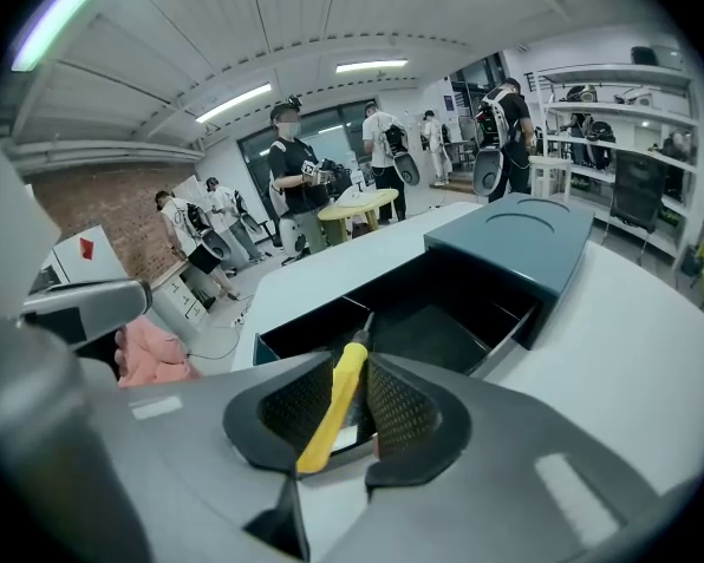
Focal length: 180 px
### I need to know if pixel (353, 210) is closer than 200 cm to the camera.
Yes

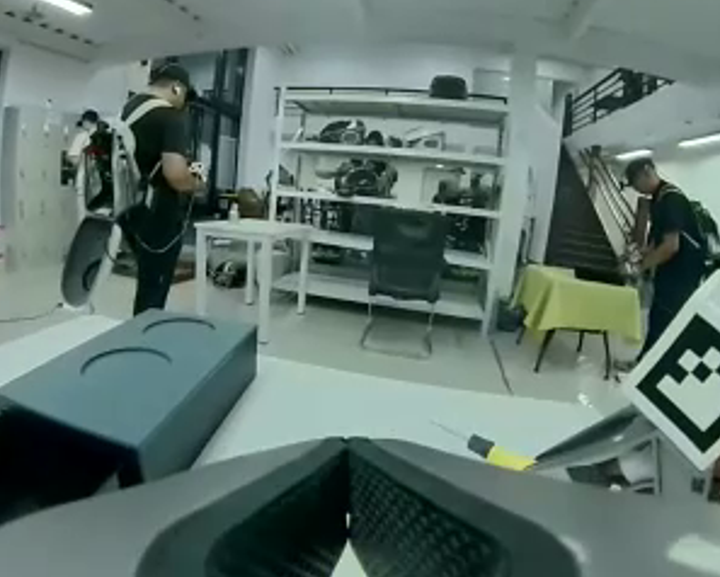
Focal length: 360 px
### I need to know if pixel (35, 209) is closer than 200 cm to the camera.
No

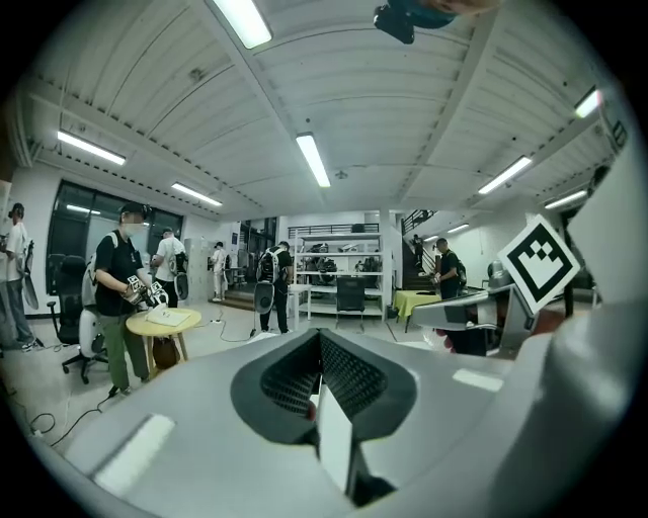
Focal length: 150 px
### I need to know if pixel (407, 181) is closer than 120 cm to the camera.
No

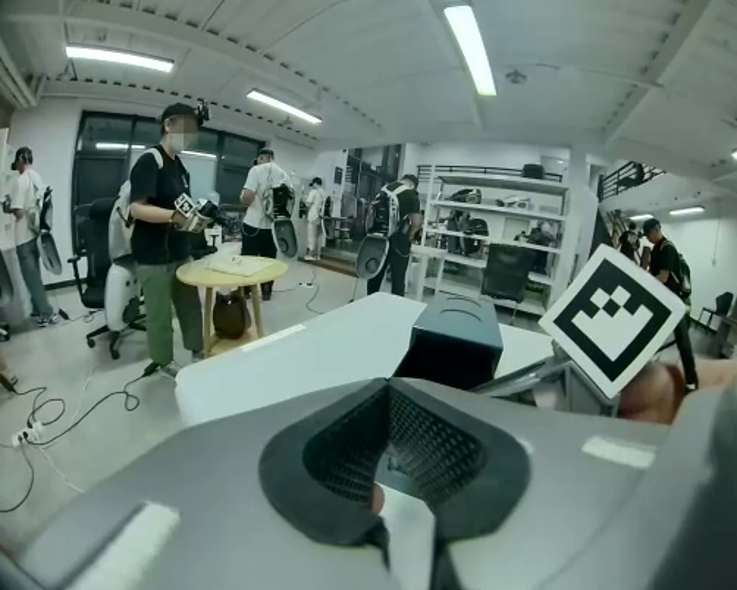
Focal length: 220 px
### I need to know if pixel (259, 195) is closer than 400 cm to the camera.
Yes

